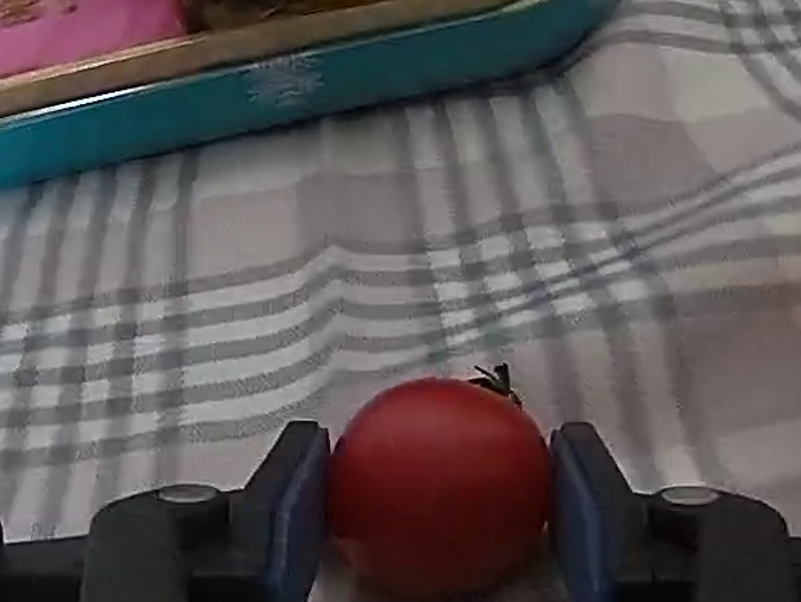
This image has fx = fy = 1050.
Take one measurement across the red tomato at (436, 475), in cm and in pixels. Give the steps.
Physical size ≈ 3.2 cm
Edge pixels: (420, 378), (457, 596)
Size in pixels = √((457 - 420)² + (596 - 378)²) = 221 px
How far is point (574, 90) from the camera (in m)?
0.263
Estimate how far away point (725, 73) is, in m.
0.265
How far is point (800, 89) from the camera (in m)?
0.258
